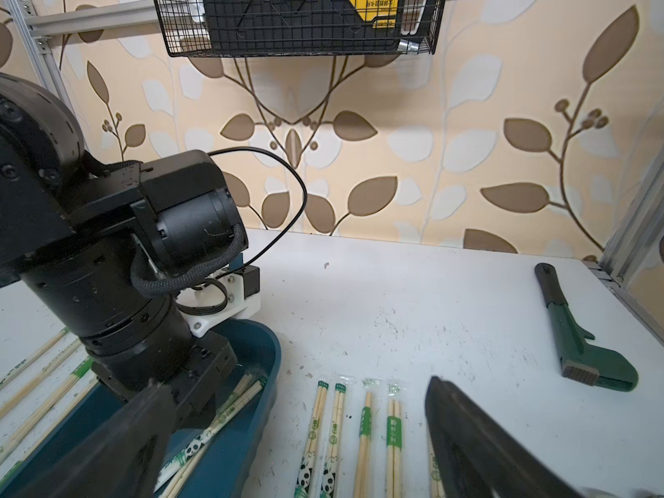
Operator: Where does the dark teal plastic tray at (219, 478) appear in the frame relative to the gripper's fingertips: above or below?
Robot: In the frame, the dark teal plastic tray at (219, 478) is below the gripper's fingertips.
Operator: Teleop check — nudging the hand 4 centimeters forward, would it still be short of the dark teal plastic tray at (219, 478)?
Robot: yes
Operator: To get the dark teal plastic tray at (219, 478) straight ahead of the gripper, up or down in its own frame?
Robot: Go down.
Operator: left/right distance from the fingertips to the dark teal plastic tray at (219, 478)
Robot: Around 7.0 centimeters left.
